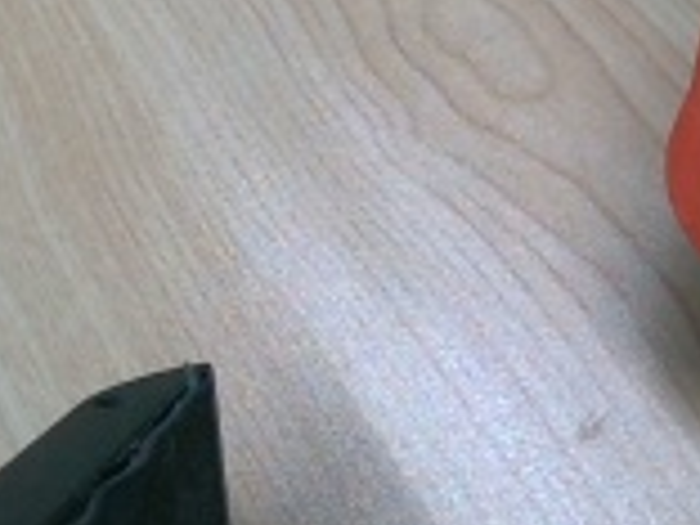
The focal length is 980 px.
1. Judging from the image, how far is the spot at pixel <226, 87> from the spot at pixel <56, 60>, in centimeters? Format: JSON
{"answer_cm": 2.6}
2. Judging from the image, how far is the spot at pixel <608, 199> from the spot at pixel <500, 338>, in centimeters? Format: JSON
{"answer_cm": 2.4}
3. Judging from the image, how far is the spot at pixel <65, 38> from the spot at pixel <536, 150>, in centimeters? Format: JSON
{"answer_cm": 7.0}
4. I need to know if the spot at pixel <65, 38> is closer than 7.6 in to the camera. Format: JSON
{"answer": true}
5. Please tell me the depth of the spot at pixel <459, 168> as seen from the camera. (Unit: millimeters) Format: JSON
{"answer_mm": 127}
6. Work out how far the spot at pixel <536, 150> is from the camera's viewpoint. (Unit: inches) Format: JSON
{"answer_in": 5.0}
